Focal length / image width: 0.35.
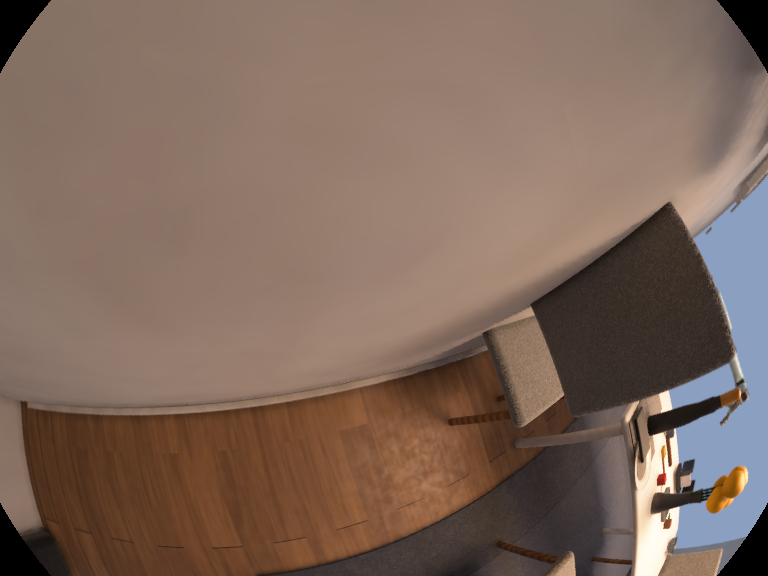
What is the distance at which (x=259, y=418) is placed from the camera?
911 mm

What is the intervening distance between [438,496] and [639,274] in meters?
1.208

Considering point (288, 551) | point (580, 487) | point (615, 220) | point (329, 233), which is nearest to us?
point (329, 233)

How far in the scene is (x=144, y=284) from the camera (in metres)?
0.149

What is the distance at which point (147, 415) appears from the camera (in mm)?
707

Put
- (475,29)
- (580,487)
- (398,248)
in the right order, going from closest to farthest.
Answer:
(475,29) < (398,248) < (580,487)

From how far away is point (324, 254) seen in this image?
198 millimetres

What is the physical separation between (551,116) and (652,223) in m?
0.516

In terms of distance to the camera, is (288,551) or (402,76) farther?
(288,551)

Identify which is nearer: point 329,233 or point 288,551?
point 329,233

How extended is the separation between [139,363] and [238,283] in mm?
314

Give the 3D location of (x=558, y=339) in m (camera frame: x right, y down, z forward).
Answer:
(0.474, 0.140, 0.604)

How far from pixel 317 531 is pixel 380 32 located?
4.317 ft

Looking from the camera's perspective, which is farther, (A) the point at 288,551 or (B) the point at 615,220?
(A) the point at 288,551

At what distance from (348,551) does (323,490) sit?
0.330 metres

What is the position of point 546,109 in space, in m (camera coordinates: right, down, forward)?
(0.098, -0.108, 0.113)

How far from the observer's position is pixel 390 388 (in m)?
1.171

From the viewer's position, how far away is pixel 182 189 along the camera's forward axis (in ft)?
0.333

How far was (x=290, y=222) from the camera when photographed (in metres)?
0.155

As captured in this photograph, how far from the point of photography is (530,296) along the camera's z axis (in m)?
0.592

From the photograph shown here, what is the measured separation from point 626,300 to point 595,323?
4.05 inches

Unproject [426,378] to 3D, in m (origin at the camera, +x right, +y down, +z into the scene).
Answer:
(0.211, 0.450, 1.255)

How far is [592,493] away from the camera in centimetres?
115.1
